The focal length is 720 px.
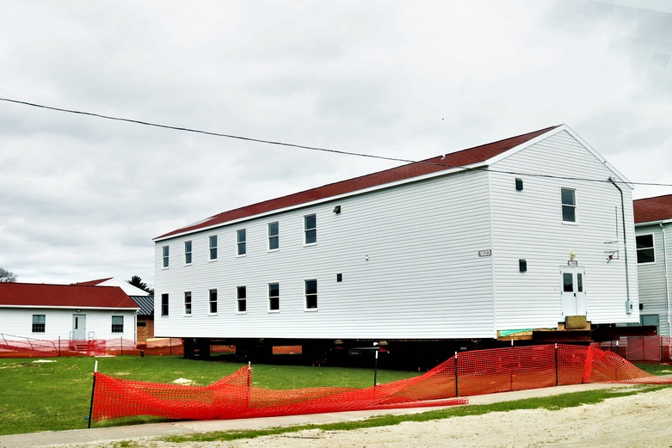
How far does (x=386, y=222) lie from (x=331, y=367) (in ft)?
23.7

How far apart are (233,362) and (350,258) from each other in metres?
10.8

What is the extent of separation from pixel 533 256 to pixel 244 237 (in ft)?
51.0

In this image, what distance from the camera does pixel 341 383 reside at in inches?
882

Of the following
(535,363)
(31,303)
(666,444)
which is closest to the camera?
(666,444)

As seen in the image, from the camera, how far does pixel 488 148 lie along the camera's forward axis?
90.8 feet

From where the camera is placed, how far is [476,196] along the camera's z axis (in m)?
24.4

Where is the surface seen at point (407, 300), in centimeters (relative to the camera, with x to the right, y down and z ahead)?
(263, 282, 2656)

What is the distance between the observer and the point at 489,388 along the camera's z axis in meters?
19.1

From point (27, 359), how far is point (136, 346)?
13.3 m

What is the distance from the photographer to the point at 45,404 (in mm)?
16732

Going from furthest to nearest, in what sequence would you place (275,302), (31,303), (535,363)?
(31,303), (275,302), (535,363)

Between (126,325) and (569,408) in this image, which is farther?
(126,325)

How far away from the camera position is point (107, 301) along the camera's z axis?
174ft

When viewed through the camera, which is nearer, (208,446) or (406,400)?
(208,446)

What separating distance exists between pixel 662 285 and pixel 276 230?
1830 centimetres

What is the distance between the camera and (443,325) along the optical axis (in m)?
25.1

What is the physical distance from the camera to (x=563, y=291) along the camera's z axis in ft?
84.3

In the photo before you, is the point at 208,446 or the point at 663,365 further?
the point at 663,365

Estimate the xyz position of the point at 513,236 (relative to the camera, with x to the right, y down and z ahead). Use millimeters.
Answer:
(5996, 411, 24460)

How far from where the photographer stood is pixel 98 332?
171 feet

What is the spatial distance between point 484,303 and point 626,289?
757cm

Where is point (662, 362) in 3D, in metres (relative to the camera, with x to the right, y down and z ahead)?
(12.38, 5.26, 27.29)
